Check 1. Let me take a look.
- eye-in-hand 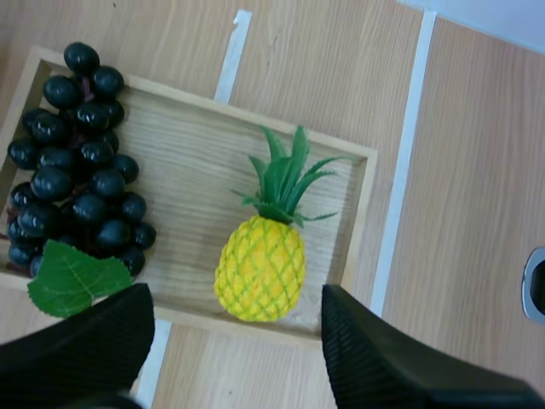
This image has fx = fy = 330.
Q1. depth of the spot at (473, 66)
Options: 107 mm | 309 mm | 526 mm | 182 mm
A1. 309 mm

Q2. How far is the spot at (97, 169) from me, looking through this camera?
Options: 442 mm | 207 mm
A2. 207 mm

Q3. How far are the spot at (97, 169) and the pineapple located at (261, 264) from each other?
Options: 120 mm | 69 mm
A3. 120 mm

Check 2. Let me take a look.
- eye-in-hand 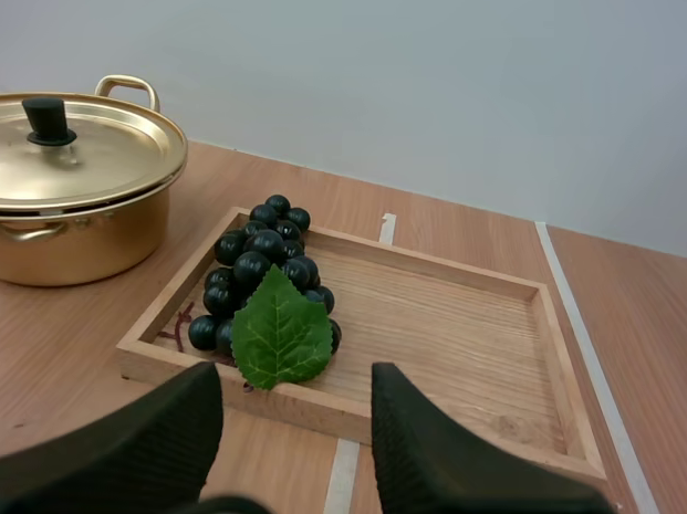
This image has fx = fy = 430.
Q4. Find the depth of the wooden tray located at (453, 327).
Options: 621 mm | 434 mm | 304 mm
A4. 304 mm

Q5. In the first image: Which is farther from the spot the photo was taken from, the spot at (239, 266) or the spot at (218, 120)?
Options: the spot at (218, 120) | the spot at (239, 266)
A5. the spot at (218, 120)

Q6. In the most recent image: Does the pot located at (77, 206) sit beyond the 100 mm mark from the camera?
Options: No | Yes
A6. Yes

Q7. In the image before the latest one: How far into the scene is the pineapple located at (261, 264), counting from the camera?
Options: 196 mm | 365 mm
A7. 196 mm

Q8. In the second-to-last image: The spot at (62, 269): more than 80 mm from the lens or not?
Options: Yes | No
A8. Yes

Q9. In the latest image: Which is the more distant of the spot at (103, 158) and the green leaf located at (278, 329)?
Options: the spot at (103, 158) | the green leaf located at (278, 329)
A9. the spot at (103, 158)

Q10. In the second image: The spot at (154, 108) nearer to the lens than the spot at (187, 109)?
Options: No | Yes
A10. Yes

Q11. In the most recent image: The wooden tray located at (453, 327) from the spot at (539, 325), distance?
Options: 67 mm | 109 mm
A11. 67 mm

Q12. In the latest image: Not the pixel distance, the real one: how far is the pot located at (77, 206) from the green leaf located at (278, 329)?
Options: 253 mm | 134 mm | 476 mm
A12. 134 mm

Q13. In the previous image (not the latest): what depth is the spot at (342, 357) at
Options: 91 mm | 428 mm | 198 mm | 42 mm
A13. 91 mm

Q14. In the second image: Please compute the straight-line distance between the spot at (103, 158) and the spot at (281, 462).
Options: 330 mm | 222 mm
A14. 222 mm

